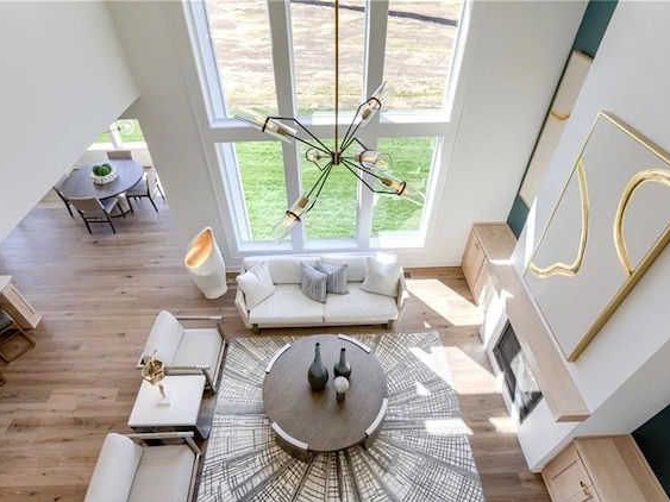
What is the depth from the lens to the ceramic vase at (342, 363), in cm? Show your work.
Edge pixels: (344, 347), (339, 376)
True size across the view ≈ 30.0 cm
Apparent size = √((344 − 339)² + (376 − 347)²) = 29 px
Focal length ≈ 380 px
Depth = focal length × true size / apparent size = 380 × 30.0 / 29 = 393.1 cm
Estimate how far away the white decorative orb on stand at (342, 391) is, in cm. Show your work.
Edge pixels: (338, 376), (343, 402)
True size across the view ≈ 25.8 cm
Apparent size = √((343 − 338)² + (402 − 376)²) = 26 px
Depth = focal length × true size / apparent size = 380 × 25.8 / 26 = 377.1 cm
